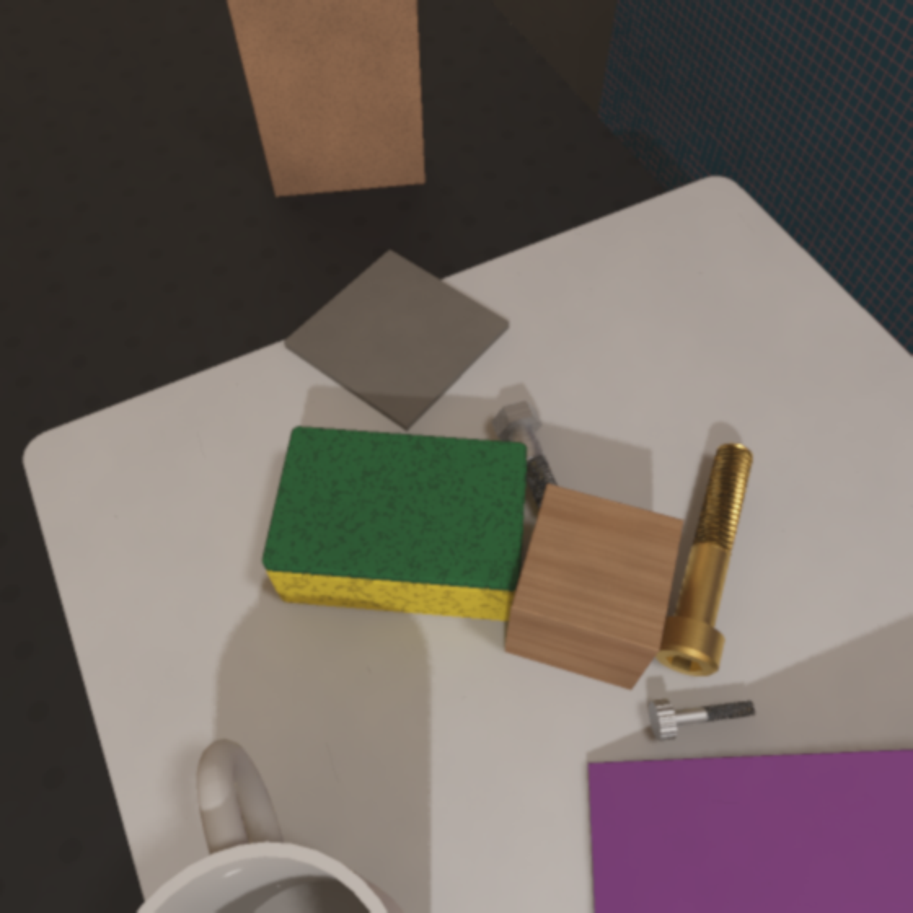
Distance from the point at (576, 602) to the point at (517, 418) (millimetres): 102 millimetres
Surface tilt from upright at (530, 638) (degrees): 0°
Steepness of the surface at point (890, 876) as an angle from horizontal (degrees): 23°
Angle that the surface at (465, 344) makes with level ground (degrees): 0°
